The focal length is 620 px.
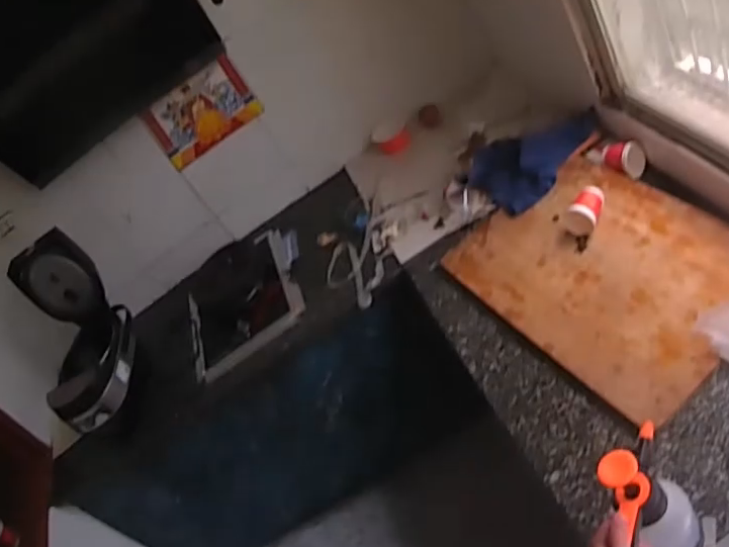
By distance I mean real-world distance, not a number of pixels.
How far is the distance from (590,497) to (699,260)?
47.1cm

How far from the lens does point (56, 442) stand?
168.7 centimetres

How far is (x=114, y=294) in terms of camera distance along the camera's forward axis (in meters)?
1.857

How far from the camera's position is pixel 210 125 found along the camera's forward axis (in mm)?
1692

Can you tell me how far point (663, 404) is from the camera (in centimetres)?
88.2

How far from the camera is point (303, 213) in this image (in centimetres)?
184.3

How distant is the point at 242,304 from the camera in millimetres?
1664

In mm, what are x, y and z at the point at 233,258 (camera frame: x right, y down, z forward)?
(-396, -36, 1843)

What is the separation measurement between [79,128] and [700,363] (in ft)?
5.428

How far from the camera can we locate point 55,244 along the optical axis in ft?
5.345

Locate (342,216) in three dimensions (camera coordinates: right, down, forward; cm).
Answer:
(-5.8, -14.9, 166.7)

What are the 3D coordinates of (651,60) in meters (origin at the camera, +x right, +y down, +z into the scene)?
(0.650, -0.482, 1.251)

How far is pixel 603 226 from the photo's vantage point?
3.842ft

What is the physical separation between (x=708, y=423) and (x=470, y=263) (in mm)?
623

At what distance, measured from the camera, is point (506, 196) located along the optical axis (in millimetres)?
1370
